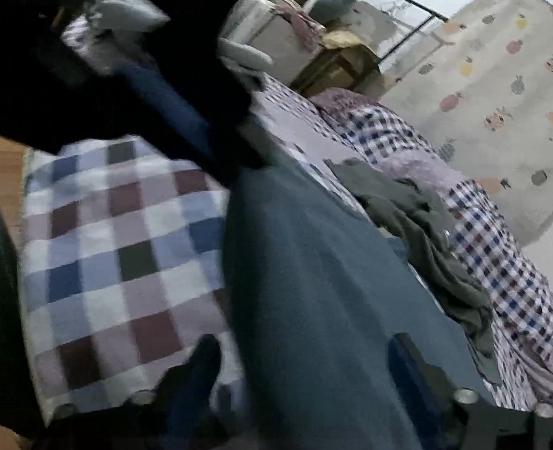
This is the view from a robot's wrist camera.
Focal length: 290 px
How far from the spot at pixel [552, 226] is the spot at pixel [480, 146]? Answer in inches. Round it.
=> 20
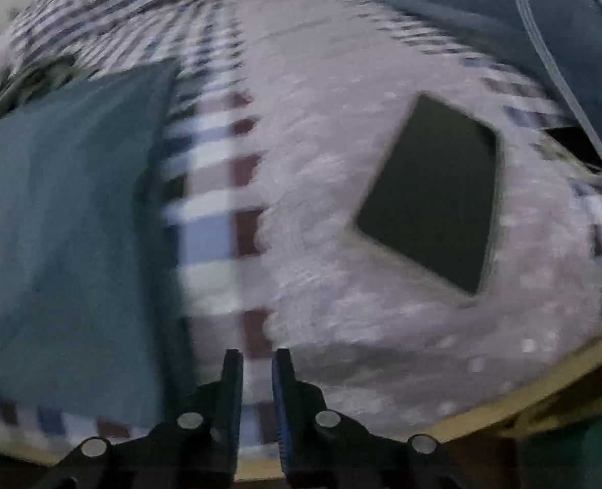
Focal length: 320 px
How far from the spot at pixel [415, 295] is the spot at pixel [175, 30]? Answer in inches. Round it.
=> 25
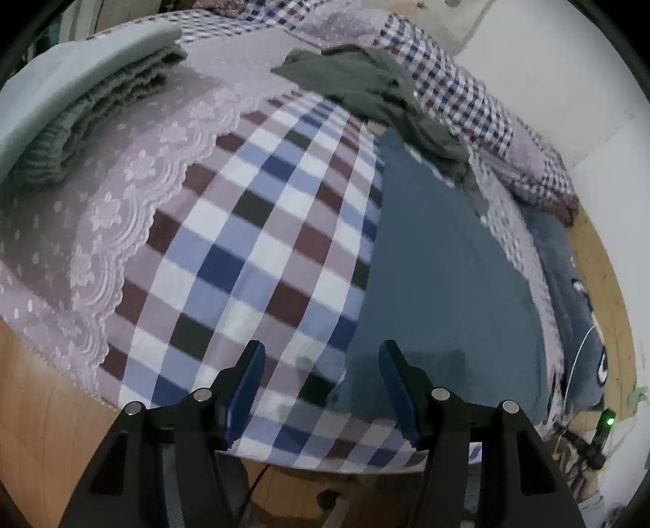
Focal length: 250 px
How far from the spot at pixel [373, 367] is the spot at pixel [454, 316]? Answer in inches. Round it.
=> 4
